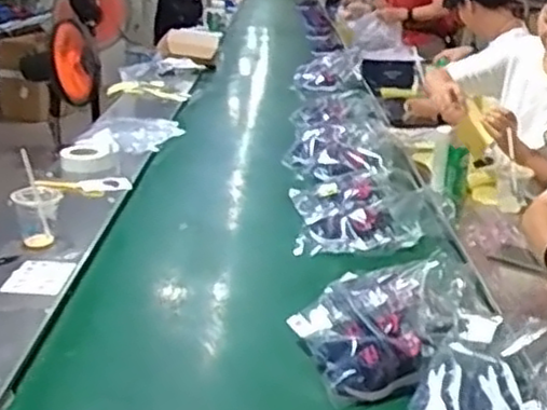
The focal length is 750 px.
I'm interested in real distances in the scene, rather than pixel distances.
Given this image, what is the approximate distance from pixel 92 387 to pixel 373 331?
0.457 meters

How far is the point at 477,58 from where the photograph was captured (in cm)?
210.9

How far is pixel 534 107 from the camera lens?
6.729 feet

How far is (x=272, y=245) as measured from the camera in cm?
174.9

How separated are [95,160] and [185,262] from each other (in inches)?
22.52

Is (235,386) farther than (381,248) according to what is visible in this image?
No

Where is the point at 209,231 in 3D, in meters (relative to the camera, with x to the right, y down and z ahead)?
(-0.153, 0.063, 1.834)

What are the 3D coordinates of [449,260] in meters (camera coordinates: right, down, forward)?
(0.327, 0.103, 1.382)

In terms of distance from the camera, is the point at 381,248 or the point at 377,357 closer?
the point at 377,357

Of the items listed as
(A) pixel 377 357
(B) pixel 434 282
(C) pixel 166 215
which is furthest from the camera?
(C) pixel 166 215

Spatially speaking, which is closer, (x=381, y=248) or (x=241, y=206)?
(x=381, y=248)

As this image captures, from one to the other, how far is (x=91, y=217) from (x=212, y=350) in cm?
50.9

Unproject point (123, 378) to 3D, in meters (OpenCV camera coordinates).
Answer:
(-0.244, 0.283, 1.264)

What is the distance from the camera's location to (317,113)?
272.6 centimetres

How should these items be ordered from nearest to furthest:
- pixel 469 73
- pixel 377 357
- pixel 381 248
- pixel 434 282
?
pixel 377 357
pixel 434 282
pixel 381 248
pixel 469 73

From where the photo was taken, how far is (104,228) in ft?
5.505

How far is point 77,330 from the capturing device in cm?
134.4

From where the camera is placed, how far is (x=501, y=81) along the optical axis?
2080mm

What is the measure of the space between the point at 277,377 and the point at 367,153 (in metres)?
1.011

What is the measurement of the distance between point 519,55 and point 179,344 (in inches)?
49.90

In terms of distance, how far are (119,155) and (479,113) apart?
1041 mm

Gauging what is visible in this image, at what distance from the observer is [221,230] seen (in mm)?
1841

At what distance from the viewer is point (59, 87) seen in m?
2.819
